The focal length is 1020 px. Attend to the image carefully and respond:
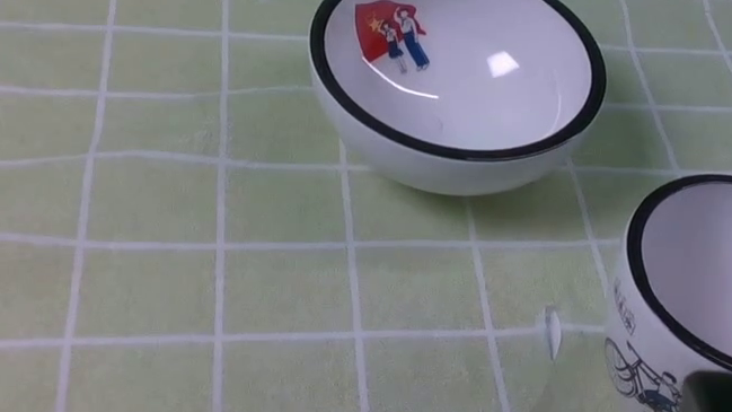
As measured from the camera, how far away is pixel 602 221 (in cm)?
39.6

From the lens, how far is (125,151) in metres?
0.397

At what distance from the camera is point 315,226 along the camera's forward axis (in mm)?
383

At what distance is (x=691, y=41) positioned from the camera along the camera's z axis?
474 millimetres

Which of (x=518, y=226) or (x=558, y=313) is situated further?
(x=518, y=226)

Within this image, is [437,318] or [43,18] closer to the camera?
[437,318]

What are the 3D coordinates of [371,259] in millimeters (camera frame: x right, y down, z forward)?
(2, 19, 375)

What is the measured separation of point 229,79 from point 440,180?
118 millimetres

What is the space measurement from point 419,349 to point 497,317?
0.032 m

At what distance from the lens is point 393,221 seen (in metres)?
0.387

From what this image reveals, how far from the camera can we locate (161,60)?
0.430 metres

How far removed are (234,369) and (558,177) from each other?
15.4 centimetres

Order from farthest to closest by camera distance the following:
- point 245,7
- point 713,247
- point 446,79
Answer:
point 245,7
point 446,79
point 713,247

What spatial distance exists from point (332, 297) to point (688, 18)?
0.243 metres

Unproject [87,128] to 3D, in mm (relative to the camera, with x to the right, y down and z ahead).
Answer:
(-106, -30, 402)

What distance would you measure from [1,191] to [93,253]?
0.143 ft

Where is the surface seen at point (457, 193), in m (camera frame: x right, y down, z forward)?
(0.033, -0.005, 0.370)

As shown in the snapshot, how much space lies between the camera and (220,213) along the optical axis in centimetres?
38.2

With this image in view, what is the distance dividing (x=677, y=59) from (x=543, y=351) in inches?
7.16

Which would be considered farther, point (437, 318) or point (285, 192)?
point (285, 192)

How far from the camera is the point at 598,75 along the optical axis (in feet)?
1.232

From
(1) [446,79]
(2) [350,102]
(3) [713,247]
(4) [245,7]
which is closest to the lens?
(3) [713,247]

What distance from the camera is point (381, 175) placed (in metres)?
0.401
